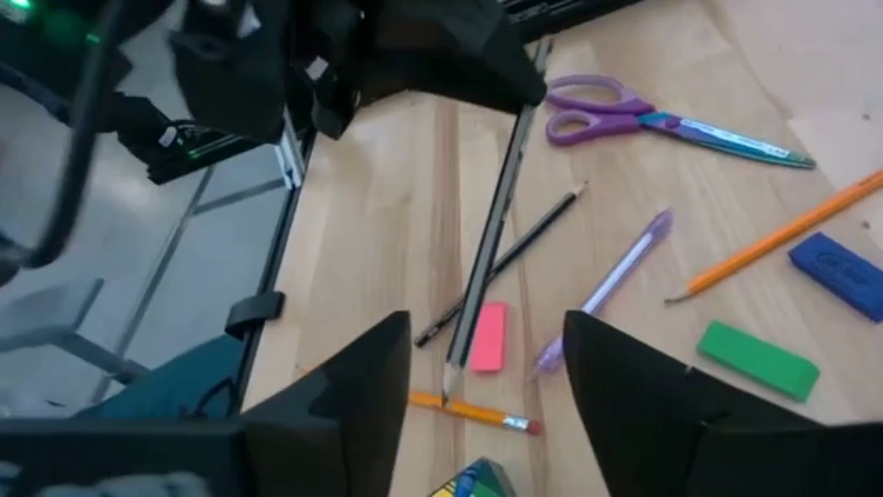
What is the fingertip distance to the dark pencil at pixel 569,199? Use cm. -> 23.9cm.
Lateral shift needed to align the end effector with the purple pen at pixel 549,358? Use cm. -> Right: 5.1cm.
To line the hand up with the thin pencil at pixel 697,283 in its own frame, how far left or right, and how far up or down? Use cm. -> Right: 13.3cm, then down: 5.1cm.
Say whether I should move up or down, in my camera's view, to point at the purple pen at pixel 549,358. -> Down.
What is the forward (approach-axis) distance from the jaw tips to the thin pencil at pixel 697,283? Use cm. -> 13.4cm.
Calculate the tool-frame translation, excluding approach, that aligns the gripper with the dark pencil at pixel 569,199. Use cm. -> Right: 8.0cm, then down: 2.5cm.
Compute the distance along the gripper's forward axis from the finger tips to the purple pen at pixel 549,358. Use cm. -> 12.7cm.
